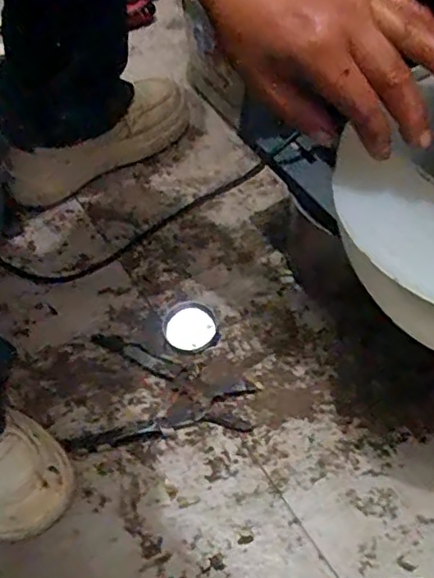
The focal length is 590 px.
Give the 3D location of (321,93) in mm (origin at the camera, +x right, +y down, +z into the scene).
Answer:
(57, -108, 328)

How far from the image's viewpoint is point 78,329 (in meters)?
0.62

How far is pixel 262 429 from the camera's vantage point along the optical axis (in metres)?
0.55

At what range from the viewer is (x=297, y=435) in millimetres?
539

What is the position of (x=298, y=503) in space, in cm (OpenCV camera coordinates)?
(7.0, 18.5, 50.9)

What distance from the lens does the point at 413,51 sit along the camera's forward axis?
0.31 m

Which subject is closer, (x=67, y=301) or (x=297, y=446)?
(x=297, y=446)

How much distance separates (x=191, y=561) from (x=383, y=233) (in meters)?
0.32

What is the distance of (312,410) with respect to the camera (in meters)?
0.55

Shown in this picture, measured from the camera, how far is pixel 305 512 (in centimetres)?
50.4

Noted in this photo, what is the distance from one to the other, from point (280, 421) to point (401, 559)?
14.9 centimetres

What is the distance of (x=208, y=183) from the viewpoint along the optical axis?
0.72 m

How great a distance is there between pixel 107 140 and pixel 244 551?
0.47 metres

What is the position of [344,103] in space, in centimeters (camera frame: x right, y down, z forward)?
(6.9, -10.1, 32.6)

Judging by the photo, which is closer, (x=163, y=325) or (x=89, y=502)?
(x=89, y=502)

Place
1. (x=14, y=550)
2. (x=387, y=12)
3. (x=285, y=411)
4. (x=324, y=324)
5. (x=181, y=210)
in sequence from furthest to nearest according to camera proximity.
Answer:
1. (x=181, y=210)
2. (x=324, y=324)
3. (x=285, y=411)
4. (x=14, y=550)
5. (x=387, y=12)

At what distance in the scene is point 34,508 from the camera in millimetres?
472

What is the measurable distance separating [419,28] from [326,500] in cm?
37.4

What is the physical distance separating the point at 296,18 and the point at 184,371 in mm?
349

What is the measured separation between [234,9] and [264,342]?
341mm

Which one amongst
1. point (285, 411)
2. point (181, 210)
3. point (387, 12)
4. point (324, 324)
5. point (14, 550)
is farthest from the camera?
point (181, 210)

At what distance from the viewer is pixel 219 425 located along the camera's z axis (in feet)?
1.80

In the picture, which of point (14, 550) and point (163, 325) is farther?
point (163, 325)
